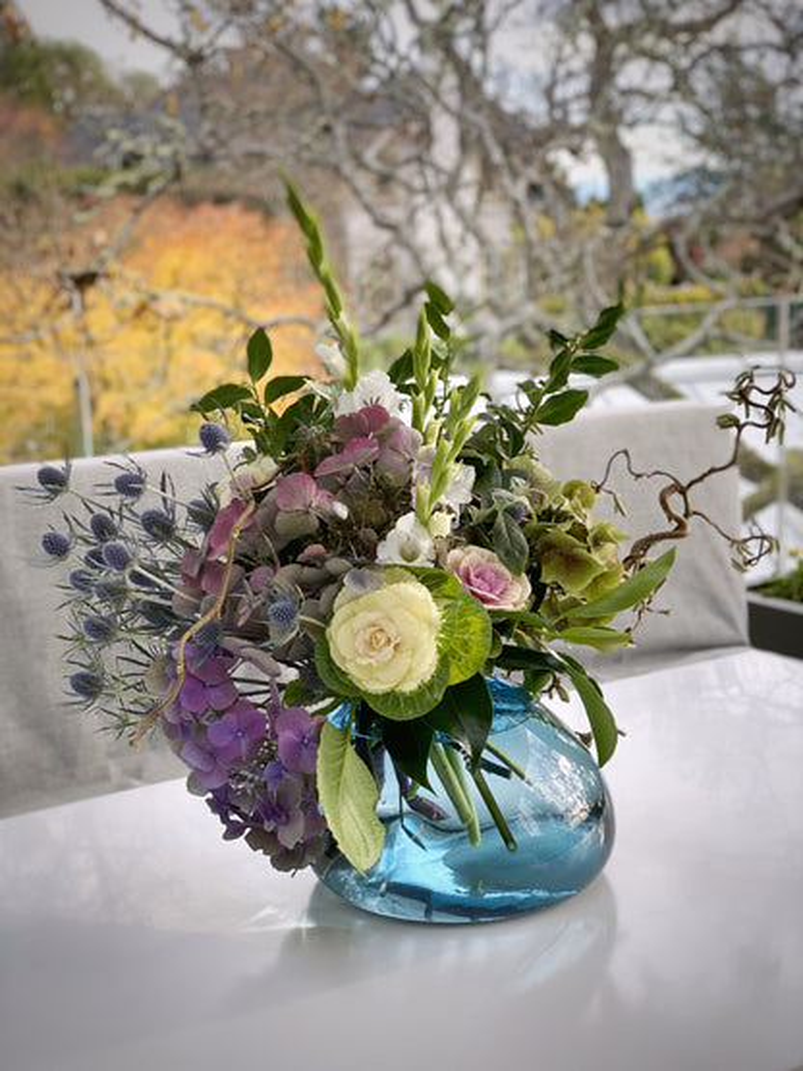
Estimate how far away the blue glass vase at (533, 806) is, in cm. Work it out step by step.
Endpoints: (321, 868), (604, 868)
Real span ≈ 15.8 cm
Apparent span = 604 − 321 = 283 px
Focal length ≈ 1170 px
Depth = focal length × real span ÷ apparent span = 1170 × 15.8 ÷ 283 = 65.3 cm
